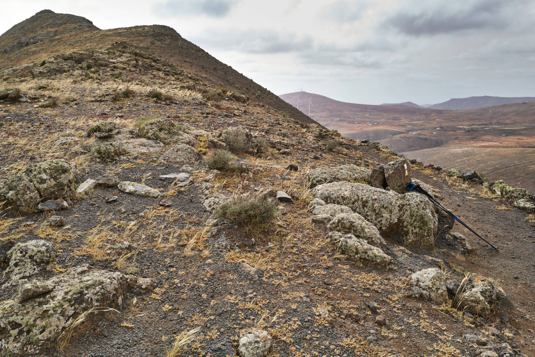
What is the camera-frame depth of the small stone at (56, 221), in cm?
429.7
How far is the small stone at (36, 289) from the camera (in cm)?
274.2
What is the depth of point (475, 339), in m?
3.326
